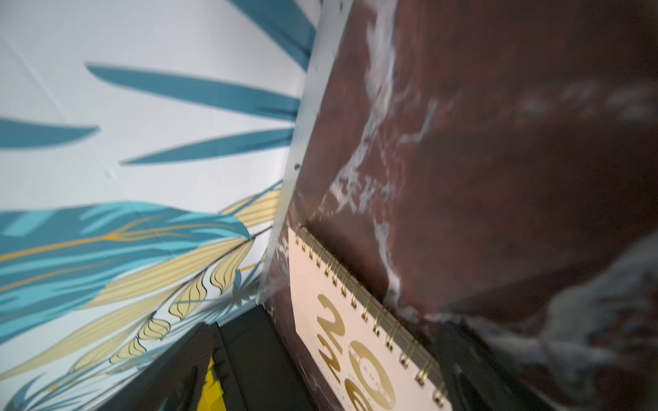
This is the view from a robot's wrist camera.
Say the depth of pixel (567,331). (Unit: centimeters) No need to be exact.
6 cm.
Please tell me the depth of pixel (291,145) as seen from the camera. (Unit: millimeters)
198 mm.
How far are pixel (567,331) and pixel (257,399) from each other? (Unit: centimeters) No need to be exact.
51 cm.
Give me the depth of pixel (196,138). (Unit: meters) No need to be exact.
0.15 m.
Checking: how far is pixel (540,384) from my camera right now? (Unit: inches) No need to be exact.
3 in.
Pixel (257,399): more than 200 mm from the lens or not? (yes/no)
Yes.
